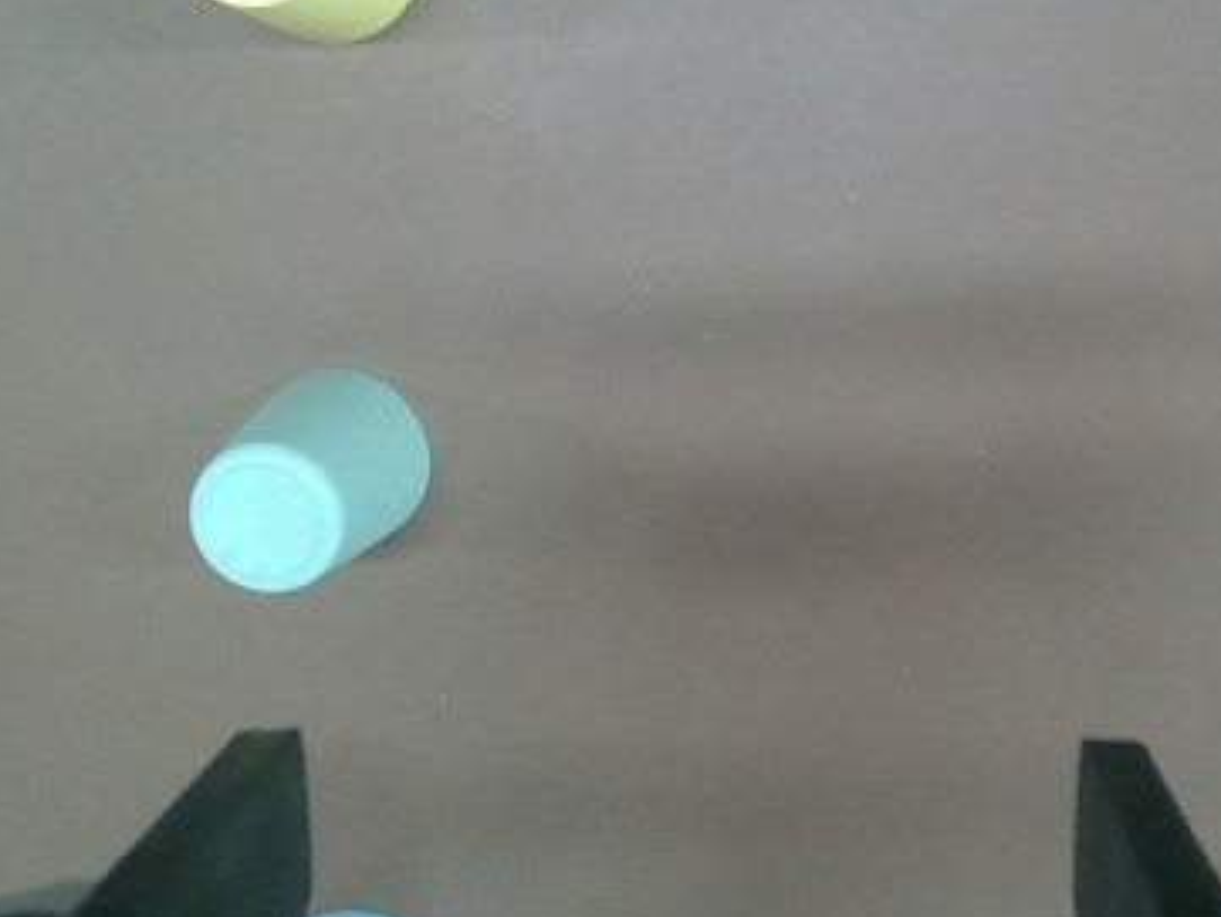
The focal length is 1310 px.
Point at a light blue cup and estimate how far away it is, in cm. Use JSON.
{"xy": [323, 475], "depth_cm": 46.6}
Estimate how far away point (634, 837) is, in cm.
57.8
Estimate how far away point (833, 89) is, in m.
0.527
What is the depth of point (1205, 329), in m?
0.541
